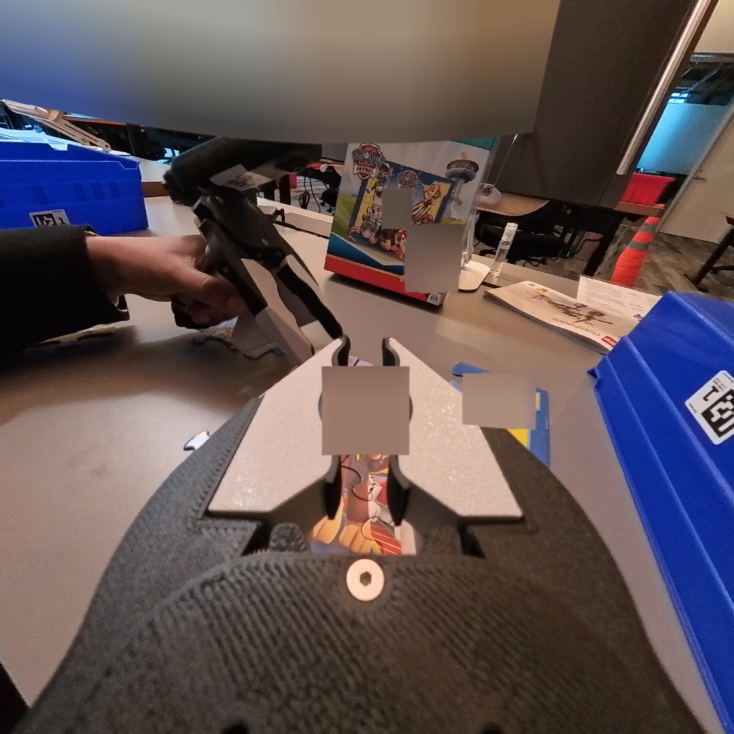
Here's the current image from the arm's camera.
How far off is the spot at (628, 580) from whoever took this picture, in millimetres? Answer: 171
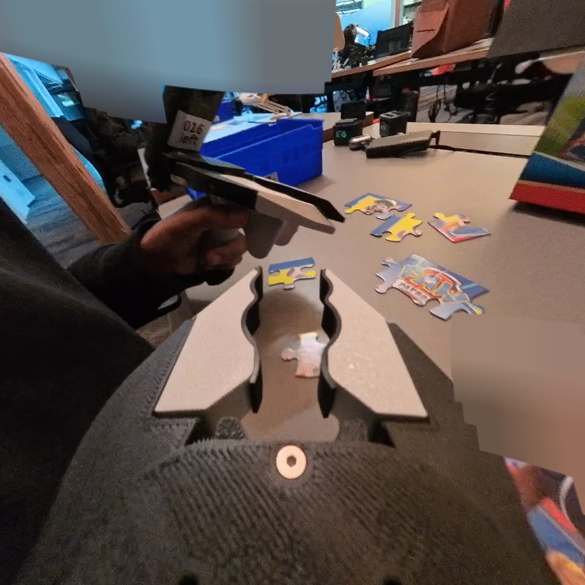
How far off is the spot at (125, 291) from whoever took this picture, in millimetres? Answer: 265
